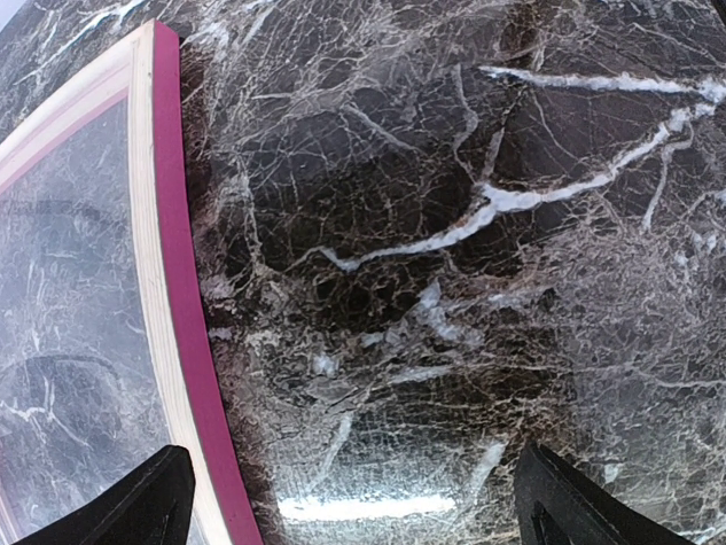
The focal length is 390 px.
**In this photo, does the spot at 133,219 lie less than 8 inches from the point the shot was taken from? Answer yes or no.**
yes

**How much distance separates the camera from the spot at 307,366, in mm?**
About 136 millimetres.

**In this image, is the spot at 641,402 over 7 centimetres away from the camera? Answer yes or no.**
yes

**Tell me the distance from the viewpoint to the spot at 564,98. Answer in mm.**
112 millimetres.

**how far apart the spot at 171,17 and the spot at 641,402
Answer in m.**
It comes to 0.265 metres.

